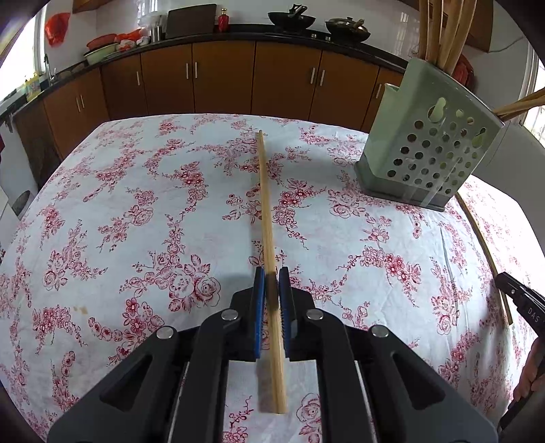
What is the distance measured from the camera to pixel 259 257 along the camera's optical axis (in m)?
0.139

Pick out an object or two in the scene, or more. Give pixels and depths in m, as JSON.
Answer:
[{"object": "bench", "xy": [102, 211], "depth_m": 0.144}, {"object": "perforated green utensil holder", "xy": [429, 153], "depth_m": 0.146}]

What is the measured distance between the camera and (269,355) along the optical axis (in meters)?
0.099

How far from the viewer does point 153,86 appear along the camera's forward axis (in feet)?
3.266

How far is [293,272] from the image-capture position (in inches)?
5.30

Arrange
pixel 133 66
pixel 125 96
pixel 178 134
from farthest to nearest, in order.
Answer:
pixel 125 96 > pixel 133 66 > pixel 178 134

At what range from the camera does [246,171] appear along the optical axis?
19.4 cm

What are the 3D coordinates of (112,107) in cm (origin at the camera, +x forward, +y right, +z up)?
(105.5, -119.5, 85.4)

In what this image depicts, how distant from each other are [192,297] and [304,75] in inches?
50.55

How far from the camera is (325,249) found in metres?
0.149

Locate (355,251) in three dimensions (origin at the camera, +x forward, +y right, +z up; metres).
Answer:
(0.150, 0.063, -0.022)

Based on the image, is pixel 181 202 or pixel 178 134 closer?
pixel 181 202

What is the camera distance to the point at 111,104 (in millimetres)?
1030

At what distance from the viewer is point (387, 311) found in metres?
0.119

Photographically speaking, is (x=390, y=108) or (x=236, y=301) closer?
(x=236, y=301)

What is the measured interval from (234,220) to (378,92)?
4.553 ft

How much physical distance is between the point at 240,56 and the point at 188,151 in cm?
111.4

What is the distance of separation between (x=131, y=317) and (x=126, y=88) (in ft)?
5.235
